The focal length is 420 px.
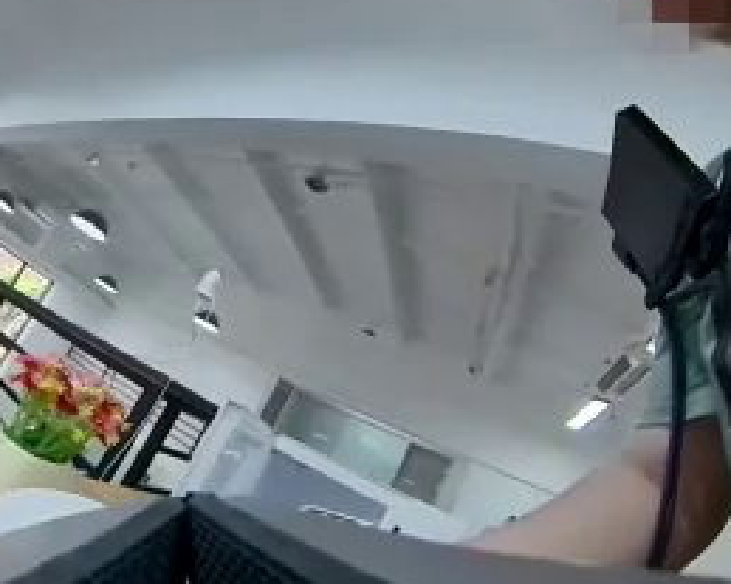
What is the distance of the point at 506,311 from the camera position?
499.8 centimetres

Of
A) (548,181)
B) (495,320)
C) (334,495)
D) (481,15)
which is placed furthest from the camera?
(495,320)

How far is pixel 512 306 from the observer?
4.845m

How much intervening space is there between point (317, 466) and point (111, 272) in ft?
22.537

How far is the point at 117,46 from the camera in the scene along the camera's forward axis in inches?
104.66

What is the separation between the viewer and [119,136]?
2195 mm

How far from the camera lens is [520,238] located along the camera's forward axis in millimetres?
3900

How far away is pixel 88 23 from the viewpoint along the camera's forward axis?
3148 millimetres

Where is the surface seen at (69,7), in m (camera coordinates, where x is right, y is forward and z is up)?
(-2.619, 2.996, 2.923)

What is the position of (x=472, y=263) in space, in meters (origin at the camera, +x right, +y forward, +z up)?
(1.116, 4.728, 0.286)

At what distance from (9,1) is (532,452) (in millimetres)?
8683

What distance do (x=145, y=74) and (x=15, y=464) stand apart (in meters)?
2.700

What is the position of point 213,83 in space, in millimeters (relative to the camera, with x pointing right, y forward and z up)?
(-722, 2009, 1113)

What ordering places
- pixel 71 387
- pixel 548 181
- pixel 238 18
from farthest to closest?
1. pixel 238 18
2. pixel 548 181
3. pixel 71 387

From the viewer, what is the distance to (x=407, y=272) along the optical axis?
210.72 inches

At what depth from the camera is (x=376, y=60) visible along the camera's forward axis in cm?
181.3

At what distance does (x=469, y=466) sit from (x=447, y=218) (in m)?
3.736

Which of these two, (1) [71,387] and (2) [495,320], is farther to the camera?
(2) [495,320]

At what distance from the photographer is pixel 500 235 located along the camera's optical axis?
415.2cm

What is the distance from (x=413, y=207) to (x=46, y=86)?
11.827ft

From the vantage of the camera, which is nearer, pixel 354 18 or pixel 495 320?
pixel 354 18

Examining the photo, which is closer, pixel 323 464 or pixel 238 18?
pixel 323 464

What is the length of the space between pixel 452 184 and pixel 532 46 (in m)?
2.190
